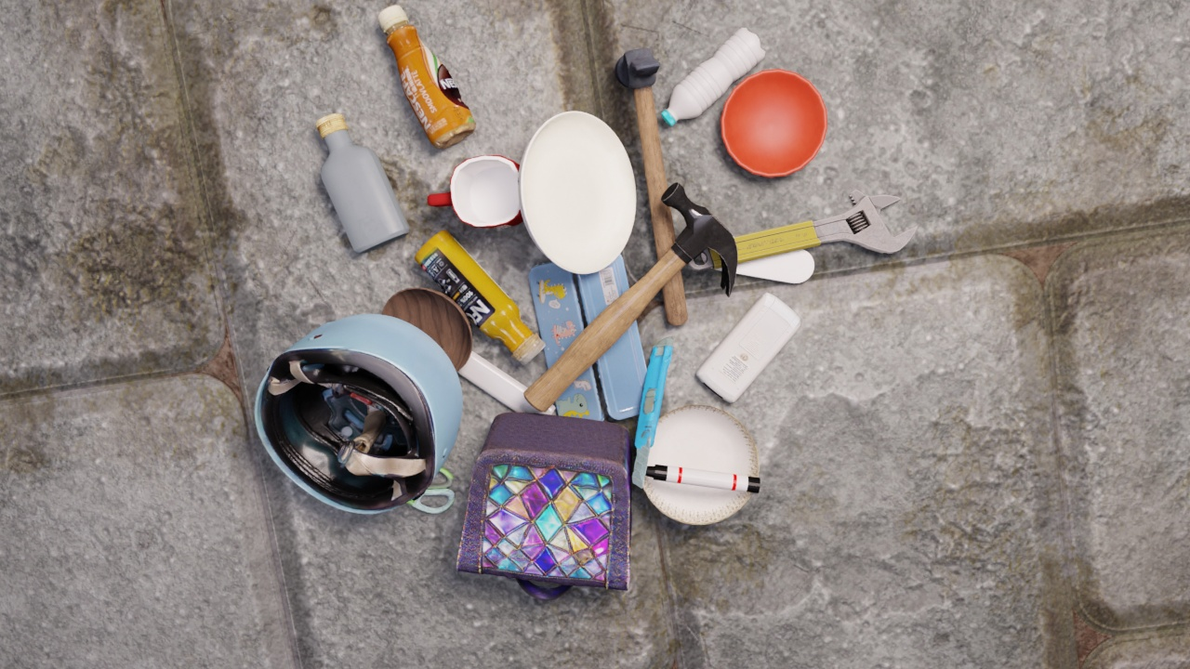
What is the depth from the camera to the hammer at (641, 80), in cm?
99.0
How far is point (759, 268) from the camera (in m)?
1.024
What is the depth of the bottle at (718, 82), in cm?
99.3
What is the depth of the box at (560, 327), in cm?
103.9
